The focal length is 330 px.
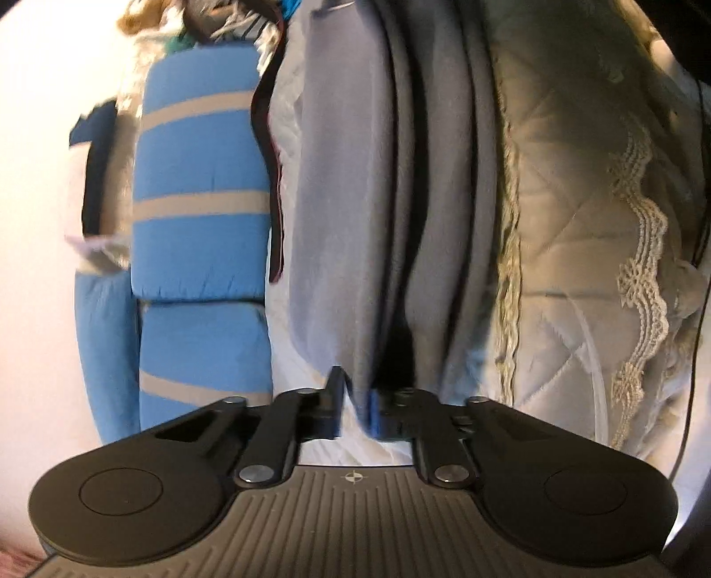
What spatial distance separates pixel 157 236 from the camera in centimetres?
57.2

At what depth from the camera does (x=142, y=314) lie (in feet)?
2.14

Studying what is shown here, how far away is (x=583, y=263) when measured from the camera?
11.3 centimetres

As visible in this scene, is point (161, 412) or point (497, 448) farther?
point (161, 412)

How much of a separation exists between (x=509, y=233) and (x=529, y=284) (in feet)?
0.08

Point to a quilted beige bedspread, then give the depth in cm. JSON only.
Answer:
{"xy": [578, 222], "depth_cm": 11.2}

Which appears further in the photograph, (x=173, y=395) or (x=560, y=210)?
(x=173, y=395)

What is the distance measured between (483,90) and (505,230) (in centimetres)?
6.6

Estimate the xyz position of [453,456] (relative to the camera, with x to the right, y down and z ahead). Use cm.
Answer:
(2.1, 3.3, 6.1)

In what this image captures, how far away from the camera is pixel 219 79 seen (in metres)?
0.52

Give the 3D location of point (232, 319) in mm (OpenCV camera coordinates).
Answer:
(-230, 39, 601)

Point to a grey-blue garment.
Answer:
[356, 200]

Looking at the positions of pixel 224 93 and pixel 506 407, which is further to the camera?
pixel 224 93

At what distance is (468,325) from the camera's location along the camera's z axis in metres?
0.14

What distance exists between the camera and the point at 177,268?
58.2cm

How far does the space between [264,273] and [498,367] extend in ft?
1.72

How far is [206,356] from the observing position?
1.946 ft

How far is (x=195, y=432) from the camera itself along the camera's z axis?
2.85 inches

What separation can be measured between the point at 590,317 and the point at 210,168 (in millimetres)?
626
